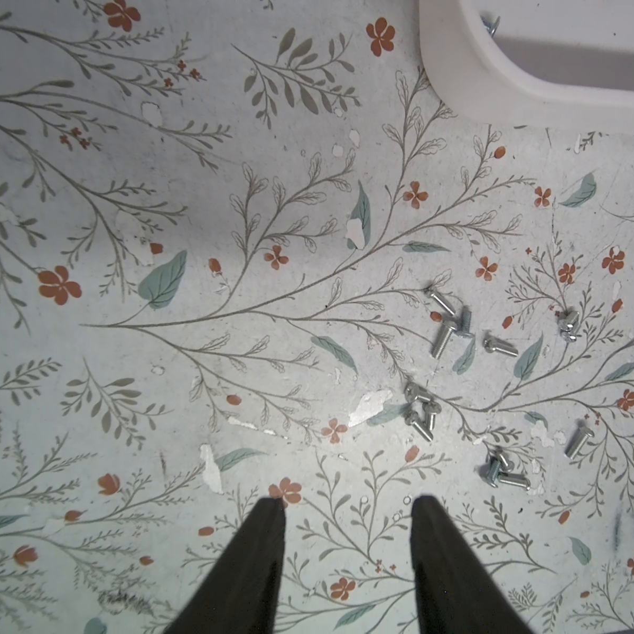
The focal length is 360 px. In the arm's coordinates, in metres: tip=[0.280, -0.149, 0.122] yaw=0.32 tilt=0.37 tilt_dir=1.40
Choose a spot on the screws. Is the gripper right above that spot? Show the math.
Screws: at (442, 338)
Spot straight below the gripper: (319, 377)
Offset right in the image ≈ 0.075 m
Offset up in the image ≈ 0.019 m
Image right, in the arm's axes = (cos(yaw), sin(yaw)) = (cos(0.32), sin(0.32)) = (0.949, 0.315)
Image up, in the arm's axes = (-sin(yaw), cos(yaw)) = (-0.315, 0.949)
Move = offset right × image right + offset up × image up = 0.075 × (0.949, 0.315) + 0.019 × (-0.315, 0.949) = (0.065, 0.042) m
Goal = tip + move = (0.280, -0.149) + (0.065, 0.042) = (0.345, -0.107) m
Length of the move = √(0.065² + 0.042²) = 0.077 m
Lined up (within 0.02 m)? 0.077 ≥ 0.02, so no
